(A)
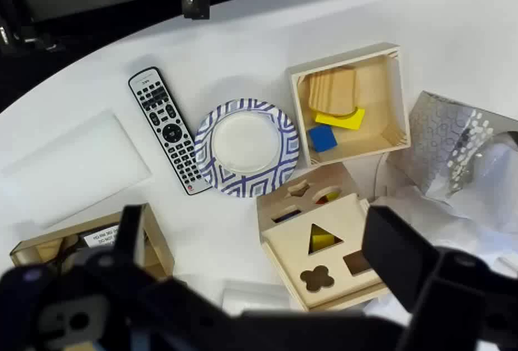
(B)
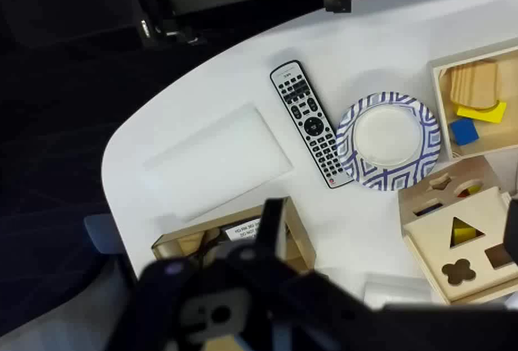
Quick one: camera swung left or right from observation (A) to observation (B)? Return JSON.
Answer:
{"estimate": "left"}
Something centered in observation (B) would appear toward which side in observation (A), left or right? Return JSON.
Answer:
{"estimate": "left"}
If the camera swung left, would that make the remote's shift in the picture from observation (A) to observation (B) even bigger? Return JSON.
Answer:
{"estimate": "yes"}
